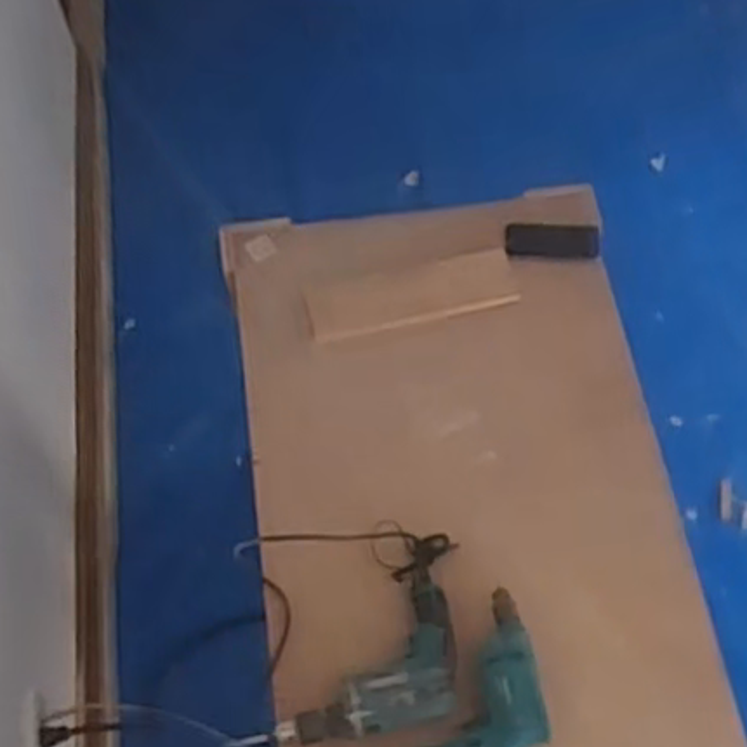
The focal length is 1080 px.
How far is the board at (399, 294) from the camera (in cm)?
170.7
